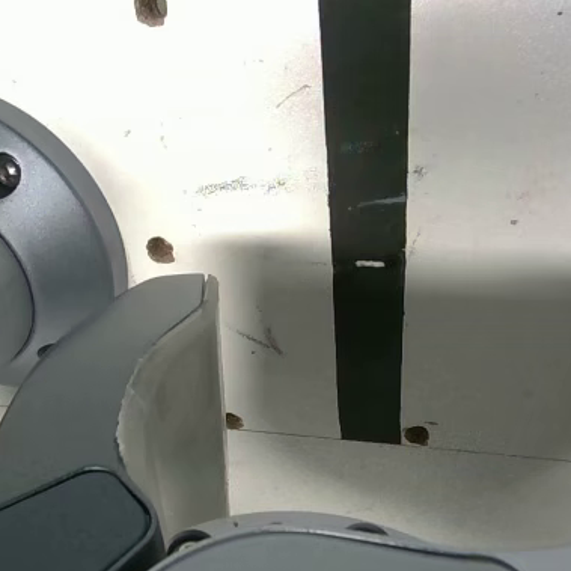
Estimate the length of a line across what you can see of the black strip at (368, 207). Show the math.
Real size ~ 1.9 cm
Edges: (330, 207), (404, 207)
Size in the image = 404 - 330 = 74 px
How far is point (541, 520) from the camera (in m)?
0.20
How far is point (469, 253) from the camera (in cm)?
15.6
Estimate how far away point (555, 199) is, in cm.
14.2
